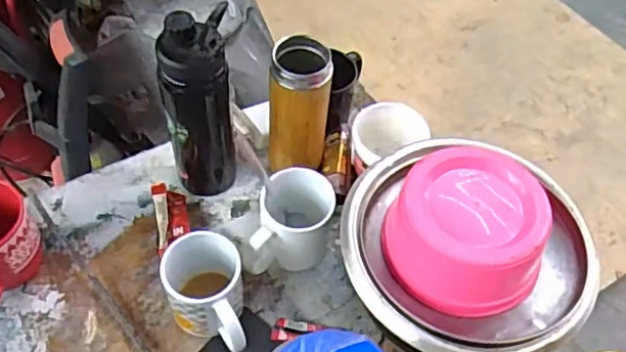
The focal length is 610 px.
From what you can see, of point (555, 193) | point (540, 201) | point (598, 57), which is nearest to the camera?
point (540, 201)

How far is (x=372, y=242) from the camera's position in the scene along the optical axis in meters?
0.64

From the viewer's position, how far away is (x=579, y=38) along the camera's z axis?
214.0 centimetres

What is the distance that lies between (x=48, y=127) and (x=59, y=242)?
0.42 meters

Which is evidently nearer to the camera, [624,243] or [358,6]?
[624,243]

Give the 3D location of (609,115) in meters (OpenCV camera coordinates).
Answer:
(0.921, -0.189, 1.902)

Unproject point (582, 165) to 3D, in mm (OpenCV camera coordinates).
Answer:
(783, -31, 1778)

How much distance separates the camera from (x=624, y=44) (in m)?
2.15

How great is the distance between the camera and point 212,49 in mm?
594

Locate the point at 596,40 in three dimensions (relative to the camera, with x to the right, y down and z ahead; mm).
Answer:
(984, -470, 2120)

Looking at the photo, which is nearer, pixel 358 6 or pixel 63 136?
pixel 63 136

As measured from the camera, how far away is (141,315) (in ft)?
2.23

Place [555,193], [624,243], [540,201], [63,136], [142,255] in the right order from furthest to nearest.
[624,243]
[63,136]
[142,255]
[555,193]
[540,201]

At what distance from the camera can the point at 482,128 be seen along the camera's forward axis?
1850mm

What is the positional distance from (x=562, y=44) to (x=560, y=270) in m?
1.73

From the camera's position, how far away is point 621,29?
2.18 meters

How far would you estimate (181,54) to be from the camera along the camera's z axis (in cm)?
60.1

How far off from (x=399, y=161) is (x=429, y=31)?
60.02 inches

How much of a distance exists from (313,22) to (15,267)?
64.69 inches

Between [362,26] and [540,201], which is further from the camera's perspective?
[362,26]

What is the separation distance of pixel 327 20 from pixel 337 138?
1408 mm

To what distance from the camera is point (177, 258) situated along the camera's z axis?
0.62m

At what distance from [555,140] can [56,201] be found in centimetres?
149.6
